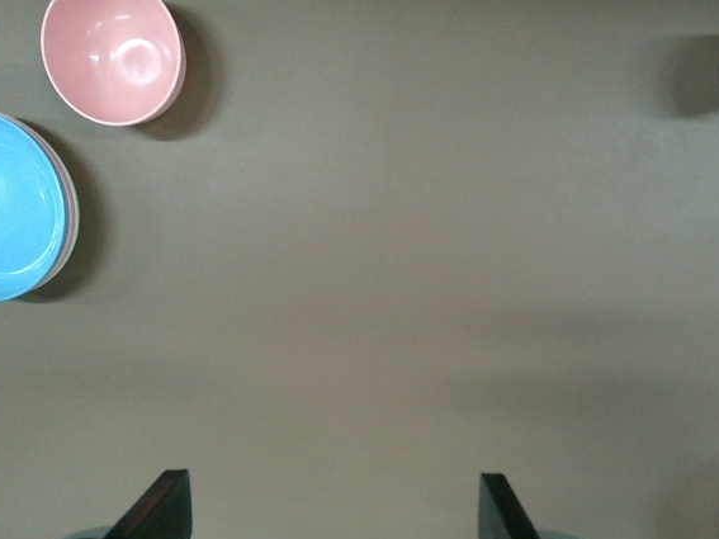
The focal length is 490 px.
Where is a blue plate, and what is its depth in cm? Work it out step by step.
Position in the image: (6, 203)
Opposite edges: (15, 123), (15, 297)
Span in pixels = 297 − 123 = 174 px
Physical span ≈ 18.2 cm
Distance = focal length × physical span / span in pixels = 490 × 18.2 / 174 = 51.3 cm
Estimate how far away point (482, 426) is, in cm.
57.4
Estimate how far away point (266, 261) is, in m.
0.547
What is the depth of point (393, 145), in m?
0.516
